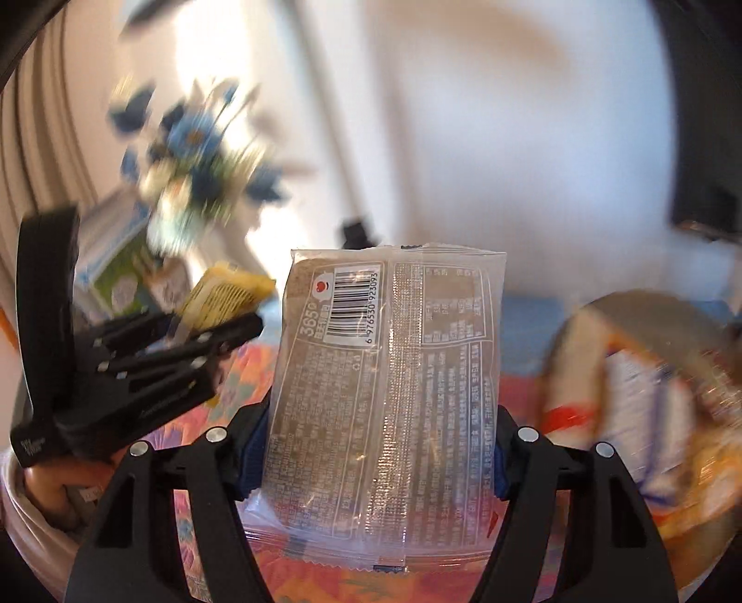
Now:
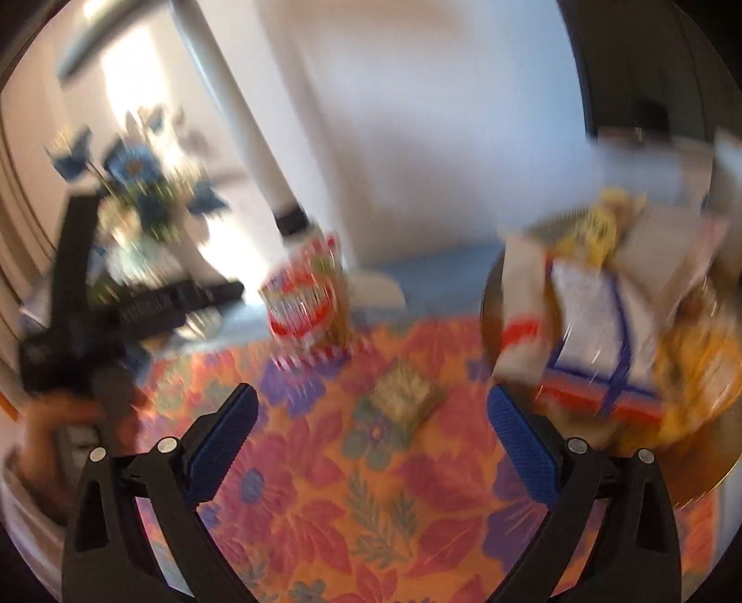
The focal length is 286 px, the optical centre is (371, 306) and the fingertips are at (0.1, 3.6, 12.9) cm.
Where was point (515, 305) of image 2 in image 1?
[570, 383]
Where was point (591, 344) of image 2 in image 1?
[628, 441]
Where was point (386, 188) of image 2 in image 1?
[455, 222]
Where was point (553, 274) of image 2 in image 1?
[609, 360]
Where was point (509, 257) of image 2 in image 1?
[573, 330]
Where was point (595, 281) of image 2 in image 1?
[647, 377]
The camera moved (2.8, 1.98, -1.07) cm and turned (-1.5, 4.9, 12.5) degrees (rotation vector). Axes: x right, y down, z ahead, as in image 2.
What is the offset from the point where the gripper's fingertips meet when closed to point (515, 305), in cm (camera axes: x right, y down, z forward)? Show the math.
Same point in image 1: (570, 383)
Lens distortion: too large to triangulate
Estimated depth ≈ 16.8 cm
Right of the camera ≈ 9.3 cm
Down from the camera ≈ 0.0 cm
From the fingertips = (right, down, depth) - fingertips = (9.3, 0.0, 16.8) - (0.1, 3.6, 12.9) = (9.2, -3.6, 3.9) cm
Between the fingers? no
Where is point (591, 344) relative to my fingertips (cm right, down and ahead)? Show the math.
Same point in image 1: (628, 441)
Lens distortion: too large to triangulate
Estimated depth ≈ 11.1 cm
Right of the camera ≈ 11.1 cm
Down from the camera ≈ 1.9 cm
From the fingertips = (right, down, depth) - fingertips = (11.1, 1.9, 11.1) - (0.1, 3.6, 12.9) = (11.0, -1.7, -1.8) cm
Between the fingers? no
